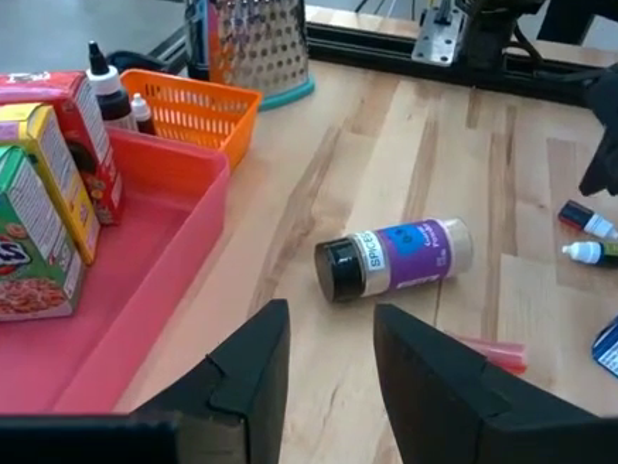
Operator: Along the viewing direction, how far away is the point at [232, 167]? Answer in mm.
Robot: 442mm.
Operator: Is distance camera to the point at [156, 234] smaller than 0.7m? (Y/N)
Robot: Y
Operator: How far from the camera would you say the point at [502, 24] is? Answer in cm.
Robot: Roughly 53.5cm from the viewpoint.
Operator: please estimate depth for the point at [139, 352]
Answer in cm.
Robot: I'd say 29.7cm.
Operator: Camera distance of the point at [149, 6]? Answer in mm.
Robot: Depth: 2816mm.
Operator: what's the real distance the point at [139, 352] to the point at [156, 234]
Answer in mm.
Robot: Looks like 122mm.
